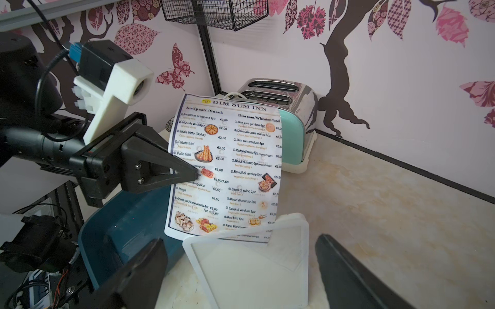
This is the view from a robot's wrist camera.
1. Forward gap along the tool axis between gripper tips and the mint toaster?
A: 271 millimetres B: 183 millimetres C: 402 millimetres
C
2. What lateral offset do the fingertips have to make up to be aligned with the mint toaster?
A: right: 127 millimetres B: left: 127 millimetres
A
